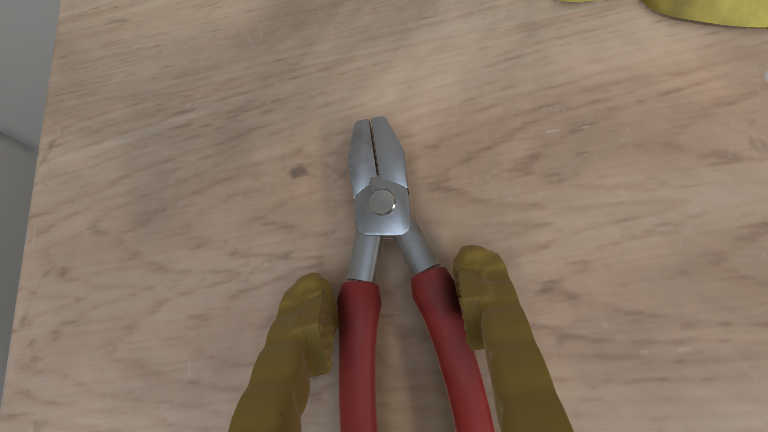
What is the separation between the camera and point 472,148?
0.728 ft

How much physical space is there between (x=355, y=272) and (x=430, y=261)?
3.0cm

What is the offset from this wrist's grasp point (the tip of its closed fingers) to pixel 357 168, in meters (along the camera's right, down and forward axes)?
(-0.015, -0.050, 0.015)

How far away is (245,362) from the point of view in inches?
7.96

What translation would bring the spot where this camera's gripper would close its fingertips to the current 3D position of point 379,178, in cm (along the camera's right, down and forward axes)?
(-0.6, -4.5, 1.3)

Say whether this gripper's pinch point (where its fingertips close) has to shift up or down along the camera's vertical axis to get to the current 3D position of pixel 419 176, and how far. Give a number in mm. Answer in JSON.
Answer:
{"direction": "up", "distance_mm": 49}

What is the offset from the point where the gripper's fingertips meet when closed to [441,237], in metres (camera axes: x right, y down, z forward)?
(0.023, -0.019, 0.038)

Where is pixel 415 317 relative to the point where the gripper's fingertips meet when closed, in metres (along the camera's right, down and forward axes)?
(0.010, 0.016, 0.028)

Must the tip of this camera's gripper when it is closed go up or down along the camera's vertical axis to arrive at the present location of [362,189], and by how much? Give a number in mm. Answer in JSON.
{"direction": "up", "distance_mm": 41}

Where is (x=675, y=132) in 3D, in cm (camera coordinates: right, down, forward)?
(14.0, -4.0, 21.1)

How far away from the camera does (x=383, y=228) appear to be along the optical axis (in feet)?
0.581

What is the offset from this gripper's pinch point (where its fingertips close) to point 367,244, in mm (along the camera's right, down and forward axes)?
(-11, -18, 5)

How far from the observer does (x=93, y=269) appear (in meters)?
0.227

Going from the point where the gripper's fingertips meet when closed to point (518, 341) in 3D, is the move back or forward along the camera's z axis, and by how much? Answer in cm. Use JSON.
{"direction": "back", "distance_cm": 6.4}

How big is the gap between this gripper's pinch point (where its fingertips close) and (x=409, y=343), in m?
0.038

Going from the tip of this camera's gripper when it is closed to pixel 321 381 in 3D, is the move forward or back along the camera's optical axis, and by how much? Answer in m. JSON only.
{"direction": "forward", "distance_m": 0.024}

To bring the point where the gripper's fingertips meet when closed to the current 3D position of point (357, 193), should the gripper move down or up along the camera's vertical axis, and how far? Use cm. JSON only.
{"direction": "up", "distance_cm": 3.9}

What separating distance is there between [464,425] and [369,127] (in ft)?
0.402

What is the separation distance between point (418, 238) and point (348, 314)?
0.040 metres

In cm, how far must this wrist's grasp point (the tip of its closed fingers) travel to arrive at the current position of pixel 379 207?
3.4
